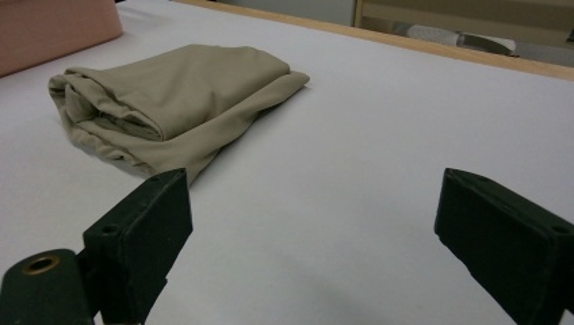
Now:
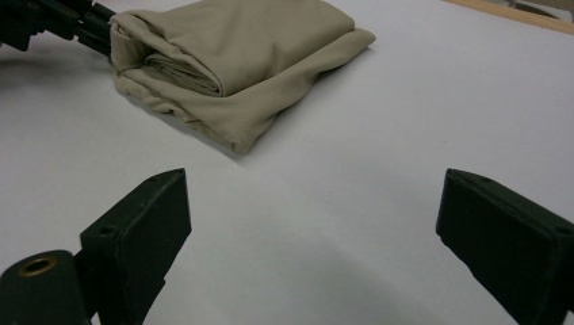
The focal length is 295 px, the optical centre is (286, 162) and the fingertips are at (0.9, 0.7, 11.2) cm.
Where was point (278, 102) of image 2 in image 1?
[215, 141]
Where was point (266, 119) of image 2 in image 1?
[205, 157]
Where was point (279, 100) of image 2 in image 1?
[216, 140]
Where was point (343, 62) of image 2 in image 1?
[279, 102]
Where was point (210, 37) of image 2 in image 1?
[156, 91]
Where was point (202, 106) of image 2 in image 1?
[146, 150]
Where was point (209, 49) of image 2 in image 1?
[153, 102]
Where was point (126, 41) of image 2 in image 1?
[78, 97]
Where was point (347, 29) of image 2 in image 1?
[282, 72]
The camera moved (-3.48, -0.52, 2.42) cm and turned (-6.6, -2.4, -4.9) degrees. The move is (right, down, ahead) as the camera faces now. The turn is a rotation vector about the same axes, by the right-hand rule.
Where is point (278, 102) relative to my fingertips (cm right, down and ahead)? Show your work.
In image 1: (215, 141)
Lens distortion: small
Corrected for the turn = (215, 141) rotated by (6.6, 2.4, 4.9) degrees = (230, 101)
Shift in x = 230 - 278 = -48 px
Pixels from centre = 230 - 286 = -56 px
Depth = (focal length * move right - pixels from centre * move ahead) / shift = (295 * (-3.48) - (-56) * 2.42) / (-48) = (-1026.6 - (-135.52)) / (-48) = -891.08 / (-48) = 18.6 cm
Right of the camera = (x - centre x) * depth / focal length = (278 - 286) * 18.6 / 295 = -0.5 cm
Down from the camera = (y - centre y) * depth / focal length = (102 - 162) * 18.6 / 295 = -3.8 cm
Offset = (right, down, depth) - fingertips = (-0.5, -3.8, 18.6) - (0.9, 0.7, 11.2) = (-1.4, -4.5, 7.4) cm
Between the fingers? no
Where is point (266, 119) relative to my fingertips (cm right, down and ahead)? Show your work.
In image 1: (205, 157)
Lens distortion: small
Corrected for the turn = (205, 157) rotated by (6.6, 2.4, 4.9) degrees = (220, 117)
Shift in x = 220 - 266 = -46 px
Pixels from centre = 220 - 286 = -66 px
Depth = (focal length * move right - pixels from centre * move ahead) / shift = (295 * (-3.48) - (-66) * 2.42) / (-46) = (-1026.6 - (-159.72)) / (-46) = -866.88 / (-46) = 18.8 cm
Right of the camera = (x - centre x) * depth / focal length = (266 - 286) * 18.8 / 295 = -1.3 cm
Down from the camera = (y - centre y) * depth / focal length = (119 - 162) * 18.8 / 295 = -2.7 cm
Offset = (right, down, depth) - fingertips = (-1.3, -2.7, 18.8) - (0.9, 0.7, 11.2) = (-2.2, -3.4, 7.6) cm
Between the fingers? no
